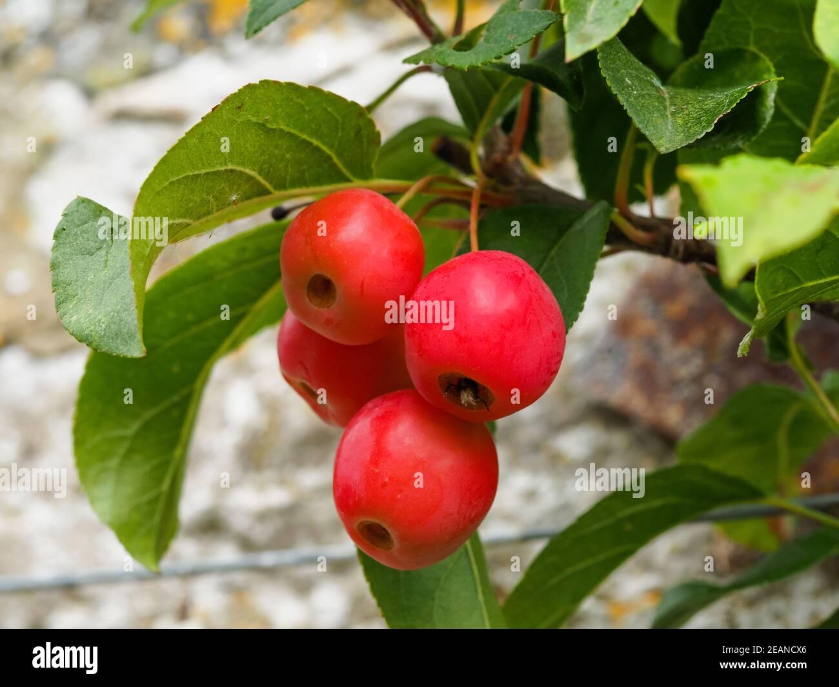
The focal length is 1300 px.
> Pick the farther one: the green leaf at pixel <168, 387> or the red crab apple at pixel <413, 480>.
the green leaf
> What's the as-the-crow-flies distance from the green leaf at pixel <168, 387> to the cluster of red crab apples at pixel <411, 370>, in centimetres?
approx. 9 cm
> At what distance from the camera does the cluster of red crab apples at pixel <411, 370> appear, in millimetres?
approx. 197 mm
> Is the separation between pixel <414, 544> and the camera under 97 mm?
no
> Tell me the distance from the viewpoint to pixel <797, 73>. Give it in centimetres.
approx. 26 cm
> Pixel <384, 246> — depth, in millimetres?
approx. 198 mm
